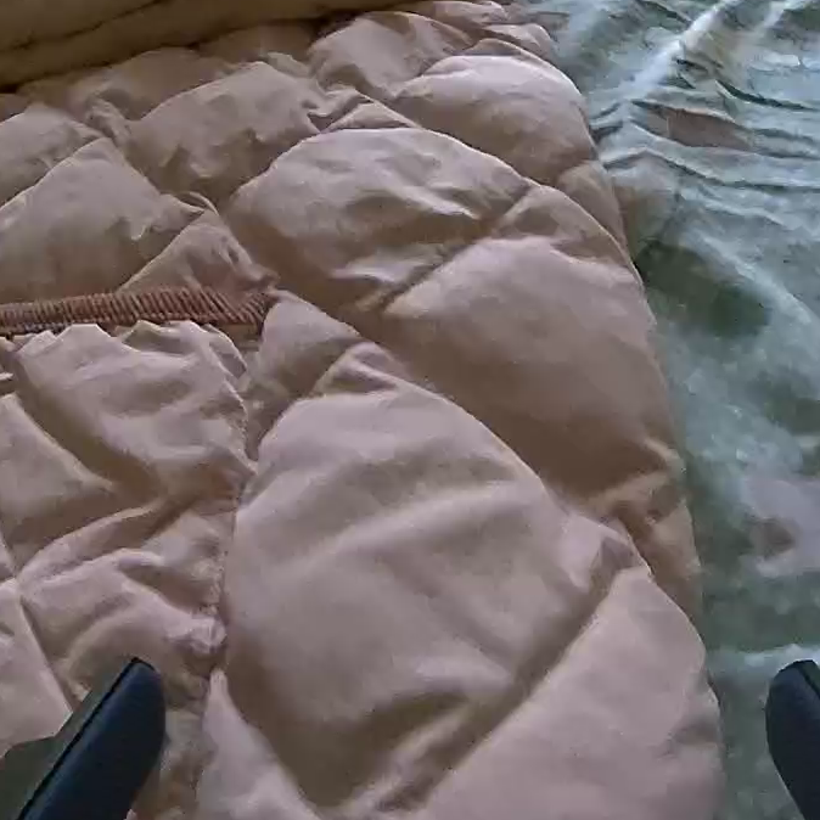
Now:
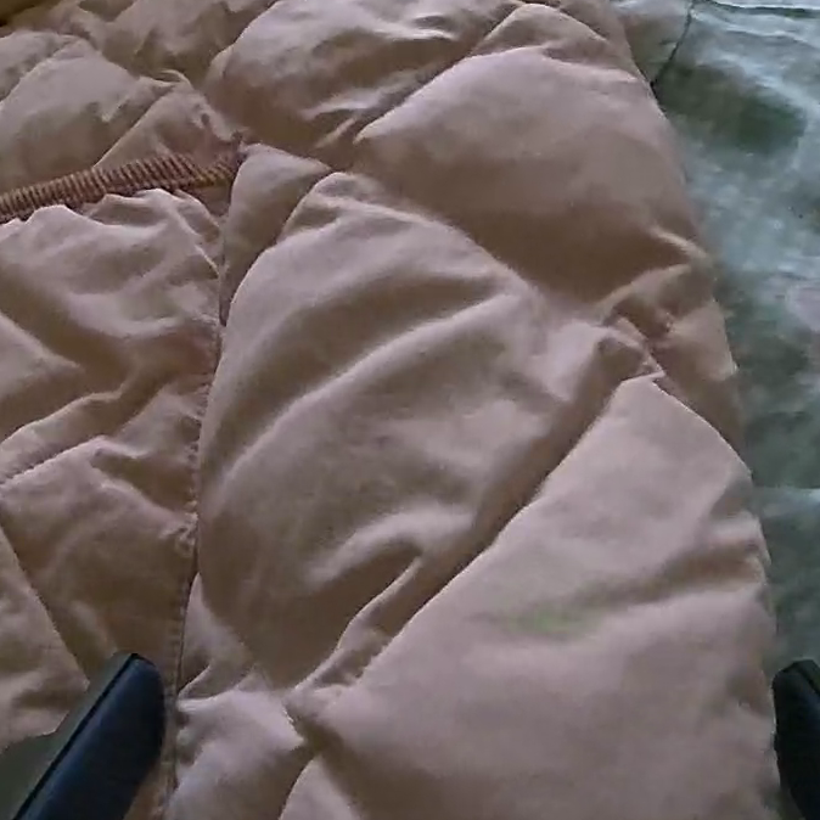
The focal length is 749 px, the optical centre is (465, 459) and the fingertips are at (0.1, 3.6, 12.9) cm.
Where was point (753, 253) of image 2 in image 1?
[713, 439]
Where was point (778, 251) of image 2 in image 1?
[735, 437]
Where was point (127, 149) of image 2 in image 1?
[157, 274]
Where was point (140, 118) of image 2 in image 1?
[169, 243]
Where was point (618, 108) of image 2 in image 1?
[619, 314]
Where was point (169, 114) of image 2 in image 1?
[198, 244]
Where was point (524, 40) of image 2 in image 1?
[538, 228]
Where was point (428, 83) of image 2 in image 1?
[451, 261]
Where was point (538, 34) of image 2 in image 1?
[550, 223]
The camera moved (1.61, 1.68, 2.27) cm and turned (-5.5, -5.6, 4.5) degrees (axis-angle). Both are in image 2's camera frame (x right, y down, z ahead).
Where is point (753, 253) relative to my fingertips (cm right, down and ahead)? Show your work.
Same point in image 1: (713, 439)
Lens distortion: too large to triangulate
Estimated depth ≈ 14.5 cm
Right of the camera ≈ 6.1 cm
Down from the camera ≈ -4.3 cm
Offset = (right, down, depth) − fingertips = (6.1, -4.3, 14.5) − (0.1, 3.6, 12.9) = (6.0, -7.9, 1.6) cm
Between the fingers? no
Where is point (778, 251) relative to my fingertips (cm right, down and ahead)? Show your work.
Same point in image 1: (735, 437)
Lens distortion: too large to triangulate
Estimated depth ≈ 14.5 cm
Right of the camera ≈ 6.6 cm
Down from the camera ≈ -4.4 cm
Offset = (right, down, depth) − fingertips = (6.6, -4.4, 14.5) − (0.1, 3.6, 12.9) = (6.5, -8.0, 1.6) cm
Between the fingers? no
